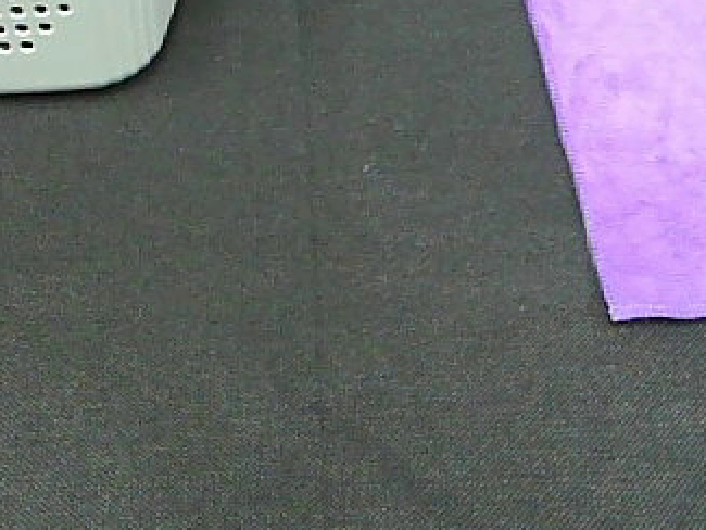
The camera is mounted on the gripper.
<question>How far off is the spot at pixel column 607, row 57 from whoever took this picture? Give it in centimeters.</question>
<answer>46.2</answer>
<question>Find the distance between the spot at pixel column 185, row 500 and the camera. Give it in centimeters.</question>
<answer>32.6</answer>
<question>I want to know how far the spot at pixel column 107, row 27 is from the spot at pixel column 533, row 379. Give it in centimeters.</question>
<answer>21.0</answer>
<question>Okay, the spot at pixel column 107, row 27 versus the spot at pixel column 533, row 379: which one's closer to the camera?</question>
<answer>spot at pixel column 533, row 379</answer>
